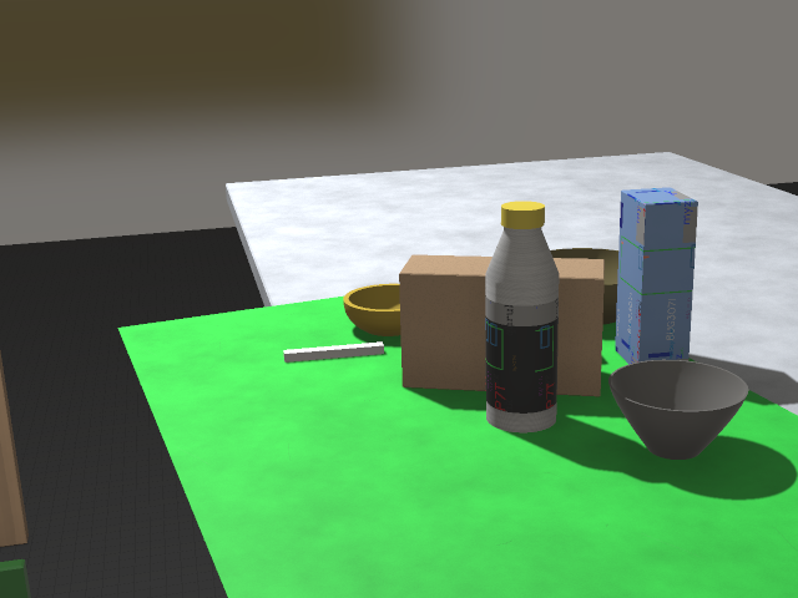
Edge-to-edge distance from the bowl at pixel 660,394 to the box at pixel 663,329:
4 inches
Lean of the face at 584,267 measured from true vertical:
90 degrees
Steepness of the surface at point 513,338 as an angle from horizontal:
90 degrees
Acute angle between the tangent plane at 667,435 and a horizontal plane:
59 degrees
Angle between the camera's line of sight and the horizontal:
18 degrees
